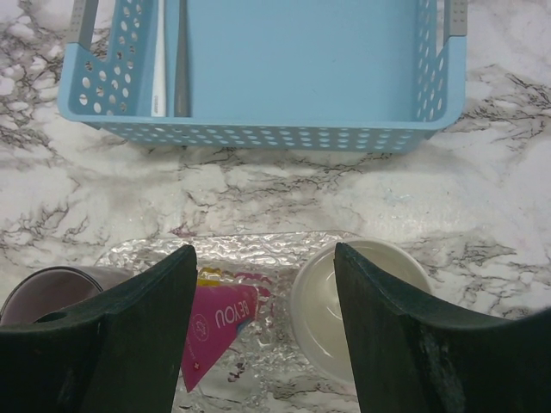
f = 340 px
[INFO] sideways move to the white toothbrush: left 4.4 inches
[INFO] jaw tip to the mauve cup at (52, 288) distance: 7.9 inches
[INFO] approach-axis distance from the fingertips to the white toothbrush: 9.6 inches
